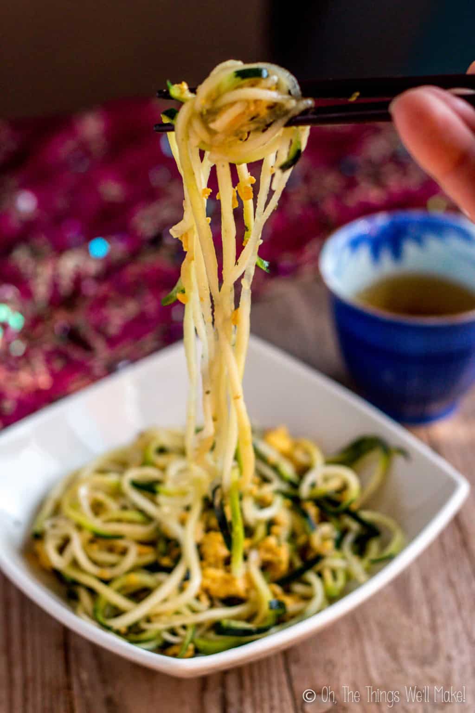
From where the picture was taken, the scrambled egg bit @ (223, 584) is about 18 inches away.
